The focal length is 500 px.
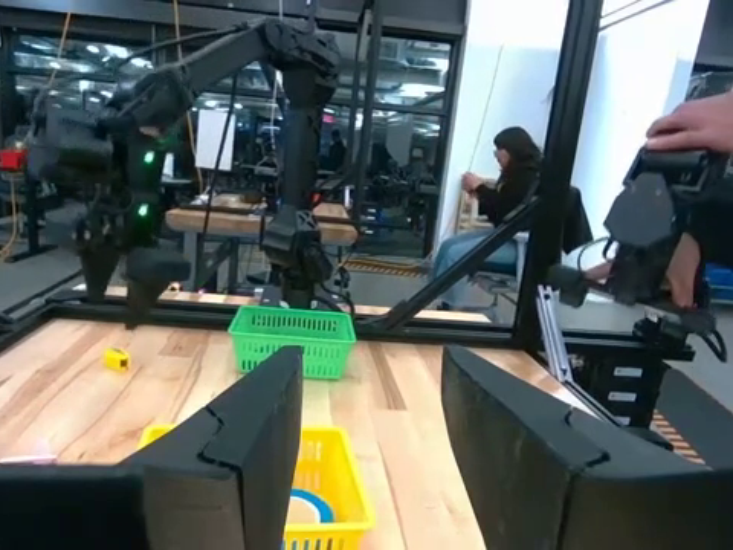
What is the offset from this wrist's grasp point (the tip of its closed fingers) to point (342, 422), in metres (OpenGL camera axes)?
(-0.028, -0.135, -0.409)

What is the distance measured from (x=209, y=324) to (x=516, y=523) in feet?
2.342

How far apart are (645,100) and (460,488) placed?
4.098 meters

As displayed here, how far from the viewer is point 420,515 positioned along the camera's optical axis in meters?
0.398

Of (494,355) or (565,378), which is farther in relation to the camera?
(494,355)

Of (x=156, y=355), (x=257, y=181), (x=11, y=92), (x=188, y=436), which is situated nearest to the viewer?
(x=188, y=436)

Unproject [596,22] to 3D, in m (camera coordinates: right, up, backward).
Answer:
(0.319, 0.353, -0.713)

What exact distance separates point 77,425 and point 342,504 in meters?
0.276

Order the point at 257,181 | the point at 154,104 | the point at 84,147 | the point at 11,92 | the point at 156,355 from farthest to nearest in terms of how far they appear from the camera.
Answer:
1. the point at 11,92
2. the point at 257,181
3. the point at 156,355
4. the point at 154,104
5. the point at 84,147

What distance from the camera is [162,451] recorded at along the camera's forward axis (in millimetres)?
59

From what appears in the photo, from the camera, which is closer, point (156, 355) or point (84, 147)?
point (84, 147)

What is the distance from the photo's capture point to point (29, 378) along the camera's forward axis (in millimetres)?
520

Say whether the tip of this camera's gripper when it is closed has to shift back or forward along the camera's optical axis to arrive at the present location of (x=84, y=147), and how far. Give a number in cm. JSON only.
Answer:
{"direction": "forward", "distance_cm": 35.5}

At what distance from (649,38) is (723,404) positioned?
260.4 cm

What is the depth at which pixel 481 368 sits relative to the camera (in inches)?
3.65

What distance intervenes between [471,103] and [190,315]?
4364mm

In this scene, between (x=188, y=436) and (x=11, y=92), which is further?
(x=11, y=92)

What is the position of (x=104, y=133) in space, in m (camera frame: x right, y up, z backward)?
(-0.269, 0.145, -0.487)

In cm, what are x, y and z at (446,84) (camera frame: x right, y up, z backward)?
(72.7, 174.9, -462.3)

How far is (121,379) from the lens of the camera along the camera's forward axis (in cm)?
54.3

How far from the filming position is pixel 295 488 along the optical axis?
38.2 centimetres

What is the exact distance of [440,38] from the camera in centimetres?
458.3

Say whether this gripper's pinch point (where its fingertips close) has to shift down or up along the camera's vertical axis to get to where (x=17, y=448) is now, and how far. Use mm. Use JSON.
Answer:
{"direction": "down", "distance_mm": 130}

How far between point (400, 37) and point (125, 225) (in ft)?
15.271

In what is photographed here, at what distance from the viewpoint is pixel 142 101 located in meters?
0.494

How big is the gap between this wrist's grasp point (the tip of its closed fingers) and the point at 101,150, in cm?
47.5

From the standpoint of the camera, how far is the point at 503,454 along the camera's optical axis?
0.258 ft
